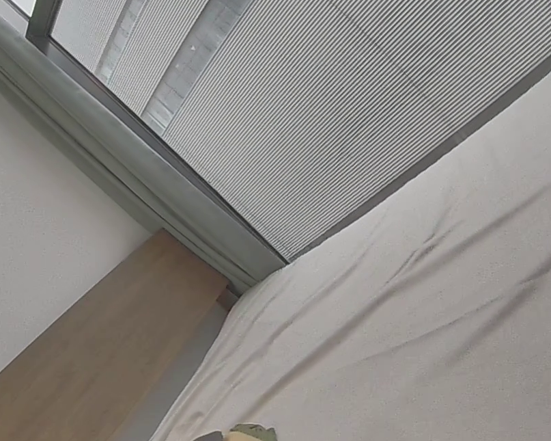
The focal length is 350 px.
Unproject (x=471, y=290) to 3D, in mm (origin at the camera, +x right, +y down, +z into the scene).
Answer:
(286, 96, 481)

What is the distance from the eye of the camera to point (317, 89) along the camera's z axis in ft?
3.896

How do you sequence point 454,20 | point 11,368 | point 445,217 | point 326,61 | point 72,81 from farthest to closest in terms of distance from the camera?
point 72,81 → point 326,61 → point 454,20 → point 11,368 → point 445,217

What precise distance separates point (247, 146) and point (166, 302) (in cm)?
67.9

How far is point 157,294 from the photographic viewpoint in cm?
130.2

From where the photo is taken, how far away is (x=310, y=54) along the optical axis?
1.144m

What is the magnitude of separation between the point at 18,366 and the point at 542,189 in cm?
133.2

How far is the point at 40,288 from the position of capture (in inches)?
42.02

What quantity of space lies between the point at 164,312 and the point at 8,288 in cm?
57.7

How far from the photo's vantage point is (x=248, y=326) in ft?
3.655

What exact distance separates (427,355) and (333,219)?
36.64 inches

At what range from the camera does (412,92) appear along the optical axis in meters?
1.089

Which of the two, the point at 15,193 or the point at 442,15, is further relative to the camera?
the point at 15,193

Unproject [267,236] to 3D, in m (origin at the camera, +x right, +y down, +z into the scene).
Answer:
(-0.034, 0.069, 1.502)

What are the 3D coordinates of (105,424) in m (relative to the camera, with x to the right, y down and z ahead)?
(-0.504, 0.616, 0.891)

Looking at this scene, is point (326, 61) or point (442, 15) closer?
point (442, 15)

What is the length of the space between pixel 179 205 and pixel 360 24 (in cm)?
92.2

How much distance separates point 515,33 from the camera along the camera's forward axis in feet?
2.986

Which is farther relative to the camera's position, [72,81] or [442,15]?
[72,81]

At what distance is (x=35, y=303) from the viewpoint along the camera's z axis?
1.023 meters

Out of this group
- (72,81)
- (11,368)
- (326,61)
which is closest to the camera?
(11,368)

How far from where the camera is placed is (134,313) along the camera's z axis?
1.188m

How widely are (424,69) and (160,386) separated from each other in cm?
136.6
